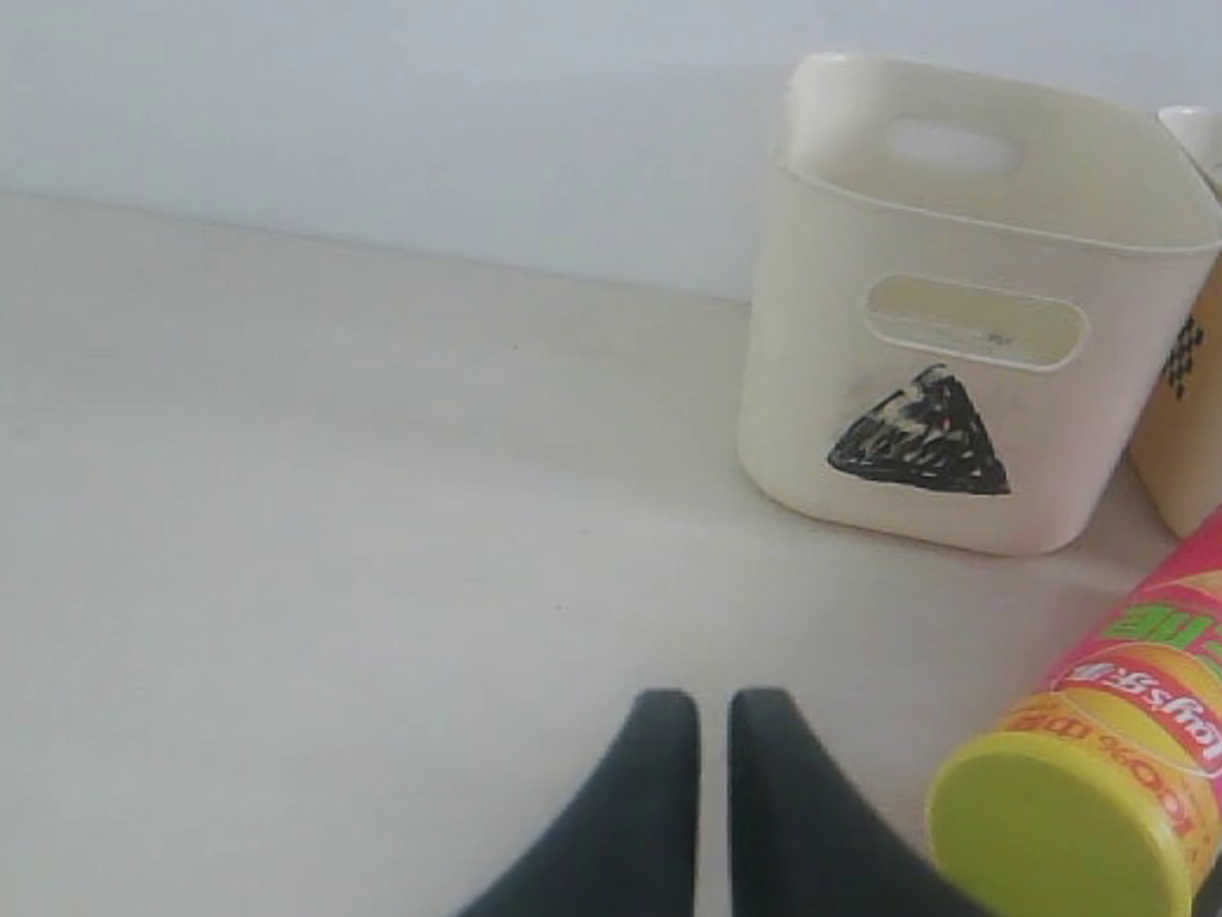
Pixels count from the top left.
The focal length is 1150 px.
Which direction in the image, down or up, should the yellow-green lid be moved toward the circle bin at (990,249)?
up
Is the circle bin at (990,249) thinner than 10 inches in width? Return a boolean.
true
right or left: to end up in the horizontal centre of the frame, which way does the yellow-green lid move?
left
